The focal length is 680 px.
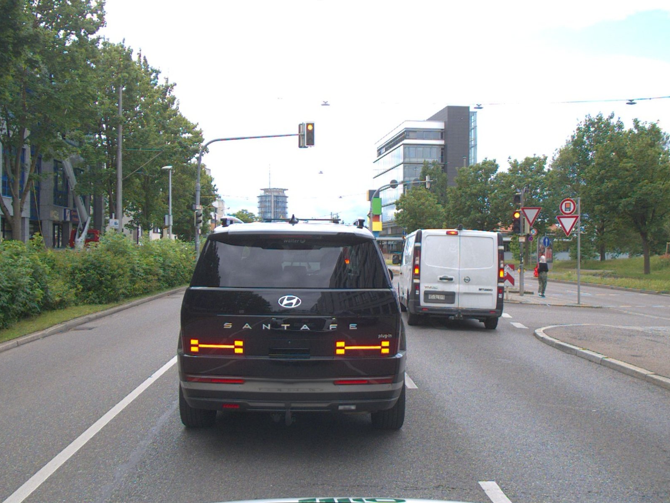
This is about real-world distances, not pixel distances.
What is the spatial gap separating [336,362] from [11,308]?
949cm

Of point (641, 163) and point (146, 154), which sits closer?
point (146, 154)

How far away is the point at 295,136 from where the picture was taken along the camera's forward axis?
92.3 ft

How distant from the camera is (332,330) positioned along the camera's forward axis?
4831mm

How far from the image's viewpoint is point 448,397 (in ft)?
23.7

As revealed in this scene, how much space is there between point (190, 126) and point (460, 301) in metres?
47.0

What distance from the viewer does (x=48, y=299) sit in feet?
48.5

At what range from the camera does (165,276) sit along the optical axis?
23.4 m

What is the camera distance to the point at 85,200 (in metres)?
49.1

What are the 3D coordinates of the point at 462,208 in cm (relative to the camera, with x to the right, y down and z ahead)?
(1276, -411, 6817)

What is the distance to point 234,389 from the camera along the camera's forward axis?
15.9ft

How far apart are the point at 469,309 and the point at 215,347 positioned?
29.8 ft

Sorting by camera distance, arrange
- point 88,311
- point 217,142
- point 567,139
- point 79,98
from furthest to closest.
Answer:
point 567,139 > point 217,142 > point 79,98 > point 88,311

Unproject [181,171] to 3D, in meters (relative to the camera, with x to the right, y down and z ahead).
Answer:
(-13.11, -6.52, 57.41)

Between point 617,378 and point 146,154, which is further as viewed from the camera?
point 146,154

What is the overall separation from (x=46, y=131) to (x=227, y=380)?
2530 centimetres

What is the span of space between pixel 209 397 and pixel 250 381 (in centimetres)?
31

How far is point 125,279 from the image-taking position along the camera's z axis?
60.1 ft

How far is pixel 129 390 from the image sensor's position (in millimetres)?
7302

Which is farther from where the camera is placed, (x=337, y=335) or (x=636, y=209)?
(x=636, y=209)

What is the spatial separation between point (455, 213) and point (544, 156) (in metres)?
10.7

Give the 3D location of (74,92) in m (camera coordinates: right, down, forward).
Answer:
(-10.02, -5.80, 25.71)

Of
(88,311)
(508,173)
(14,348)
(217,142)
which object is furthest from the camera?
(508,173)
